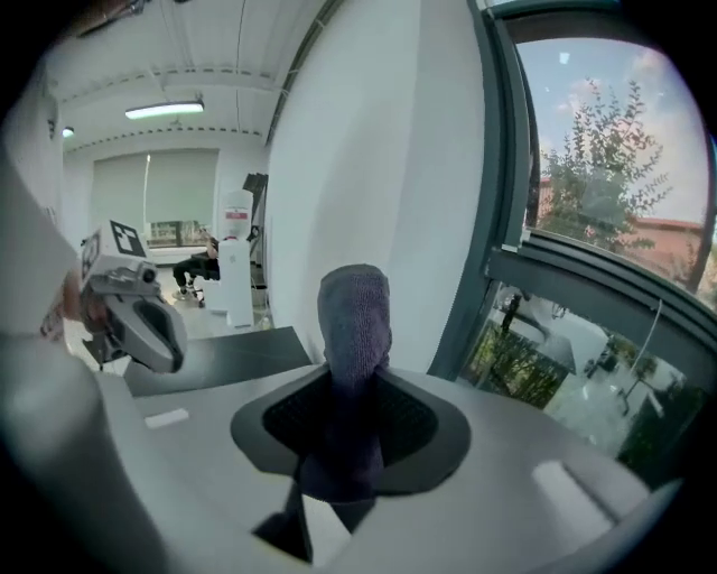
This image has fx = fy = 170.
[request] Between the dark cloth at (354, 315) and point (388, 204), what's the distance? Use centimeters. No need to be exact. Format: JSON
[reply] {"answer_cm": 17}
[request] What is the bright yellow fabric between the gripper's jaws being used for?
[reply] The fabric between the jaws is dark purple-grey, not bright yellow, and its use isn't clear from the photo.
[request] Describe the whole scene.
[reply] A gripper with dark jaws holds a rolled or folded piece of fabric in front of a white wall in a bright indoor room. On the left is another gripper-like device with a black-and-white marker, and behind it a person is sitting near a water dispenser. On the right, a dark-framed window shows a leafy tree and a cloudy sky.
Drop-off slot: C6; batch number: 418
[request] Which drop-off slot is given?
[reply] Slot C6
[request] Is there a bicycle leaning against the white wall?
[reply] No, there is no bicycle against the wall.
